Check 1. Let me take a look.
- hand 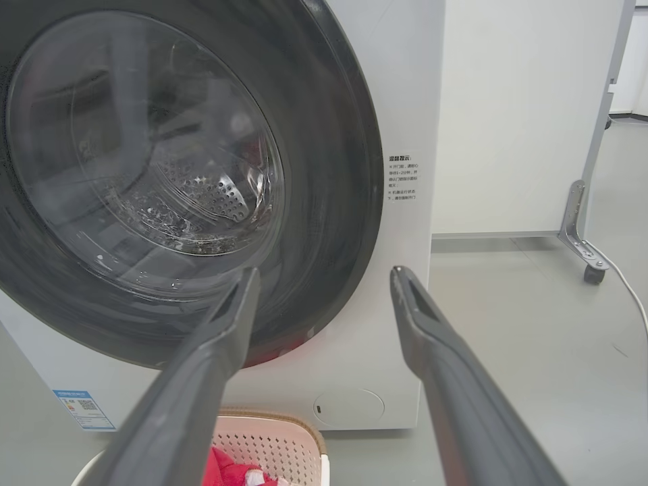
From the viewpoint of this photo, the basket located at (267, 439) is 0.448 metres away.
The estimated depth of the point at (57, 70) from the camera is 0.334 metres.
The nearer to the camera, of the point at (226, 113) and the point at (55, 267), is the point at (226, 113).
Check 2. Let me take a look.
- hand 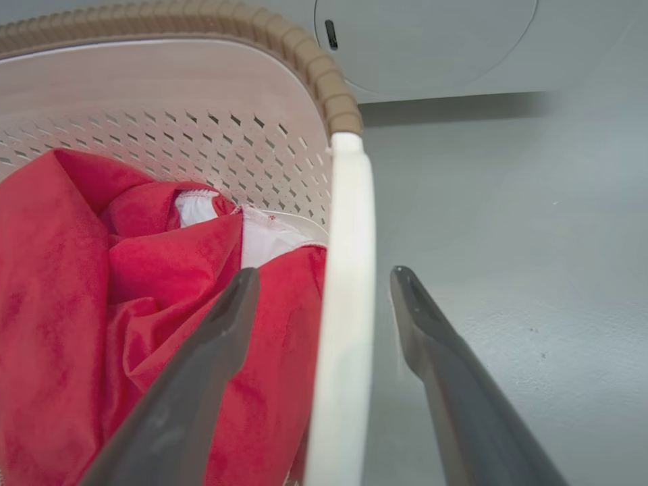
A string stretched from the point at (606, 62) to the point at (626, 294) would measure 0.169 metres.
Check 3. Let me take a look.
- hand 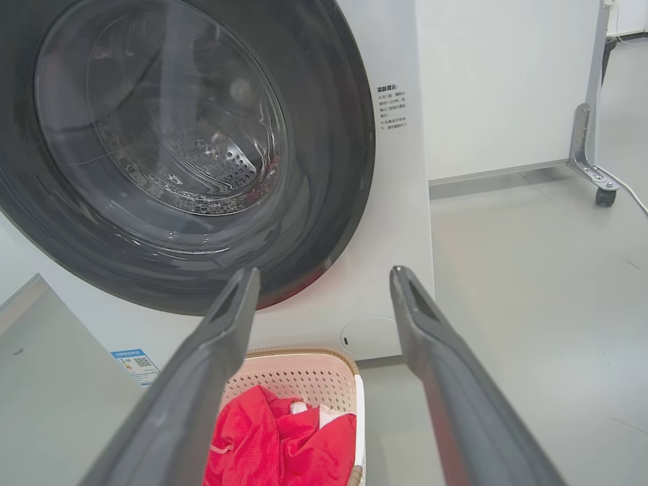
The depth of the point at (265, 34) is 0.341 metres.
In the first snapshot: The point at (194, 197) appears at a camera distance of 0.417 metres.
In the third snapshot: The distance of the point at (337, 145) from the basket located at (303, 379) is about 0.362 metres.
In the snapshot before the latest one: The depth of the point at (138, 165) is 0.218 metres.
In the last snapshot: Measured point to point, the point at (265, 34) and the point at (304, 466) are 0.490 metres apart.
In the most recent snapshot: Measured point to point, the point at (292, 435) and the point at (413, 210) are 0.361 metres apart.
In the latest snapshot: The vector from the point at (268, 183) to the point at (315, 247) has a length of 0.103 metres.
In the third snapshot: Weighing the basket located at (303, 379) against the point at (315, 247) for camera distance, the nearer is the point at (315, 247).
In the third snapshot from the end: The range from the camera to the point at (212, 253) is 0.432 metres.
